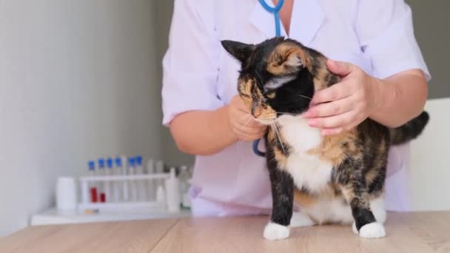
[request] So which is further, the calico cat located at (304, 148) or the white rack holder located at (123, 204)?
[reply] The white rack holder.
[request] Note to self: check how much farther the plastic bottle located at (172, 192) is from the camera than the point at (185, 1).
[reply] Approx. 70 cm.
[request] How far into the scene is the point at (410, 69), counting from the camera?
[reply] Approx. 137 cm.
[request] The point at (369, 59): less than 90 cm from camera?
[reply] No.
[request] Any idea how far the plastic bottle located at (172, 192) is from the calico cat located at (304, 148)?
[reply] Approx. 101 cm.
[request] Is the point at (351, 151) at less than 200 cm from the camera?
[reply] Yes.
